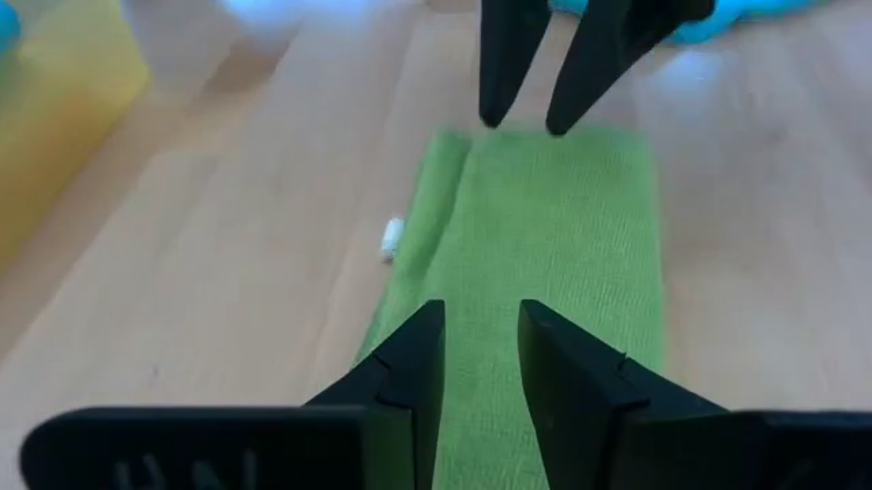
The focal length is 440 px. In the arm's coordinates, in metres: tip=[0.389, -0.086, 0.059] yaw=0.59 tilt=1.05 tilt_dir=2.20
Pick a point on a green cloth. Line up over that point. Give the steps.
Green cloth: pixel (559, 232)
Spot straight below the gripper: (481, 411)
Offset right in the image ~ 0.040 m
Offset up in the image ~ 0.079 m
Image right, in the arm's axes = (cos(yaw), sin(yaw)) = (cos(0.59), sin(0.59)) = (0.831, 0.556)
Image up, in the arm's axes = (-sin(yaw), cos(yaw)) = (-0.556, 0.831)
Move = offset right * image right + offset up * image up = 0.040 * (0.831, 0.556) + 0.079 * (-0.556, 0.831) = (-0.011, 0.088) m
Goal = tip + move = (0.389, -0.086) + (-0.011, 0.088) = (0.378, 0.002) m
Distance to move = sqrt((-0.011)**2 + 0.088**2) = 0.089 m
Already lined up (within 0.02 m)? 0.089 >= 0.02, so no
